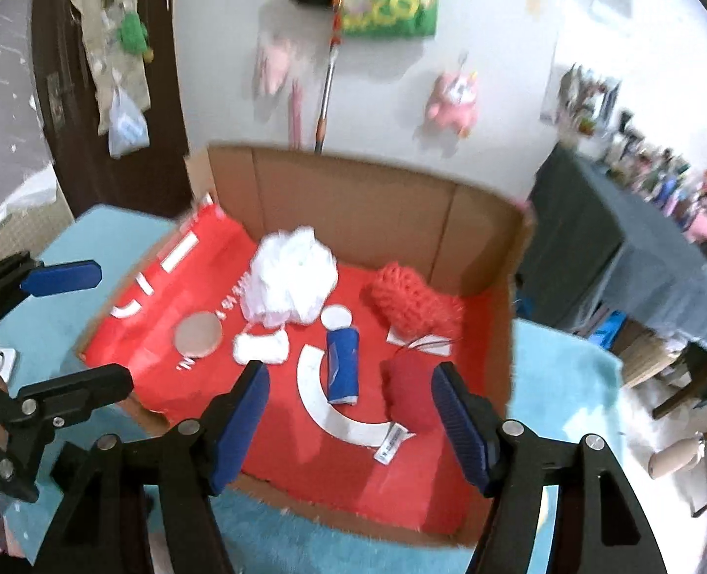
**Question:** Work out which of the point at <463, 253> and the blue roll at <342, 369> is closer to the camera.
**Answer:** The blue roll at <342, 369>.

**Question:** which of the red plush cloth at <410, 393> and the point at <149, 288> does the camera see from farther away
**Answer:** The point at <149, 288>.

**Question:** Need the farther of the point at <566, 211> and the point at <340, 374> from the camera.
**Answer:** The point at <566, 211>.

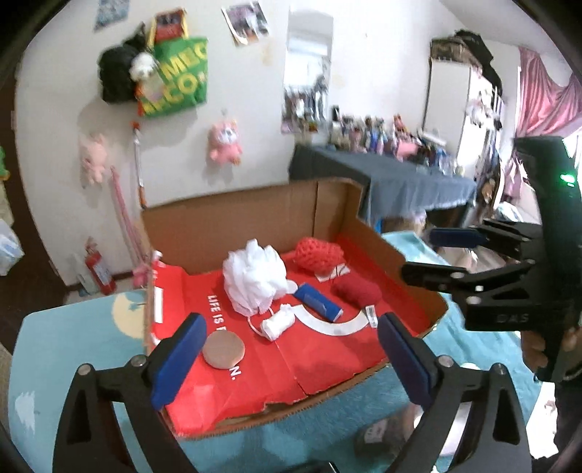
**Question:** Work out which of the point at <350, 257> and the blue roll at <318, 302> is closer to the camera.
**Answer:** The blue roll at <318, 302>.

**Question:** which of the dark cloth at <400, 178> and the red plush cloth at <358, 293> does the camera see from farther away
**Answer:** The dark cloth.

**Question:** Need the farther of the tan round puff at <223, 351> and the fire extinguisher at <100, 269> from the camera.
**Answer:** The fire extinguisher.

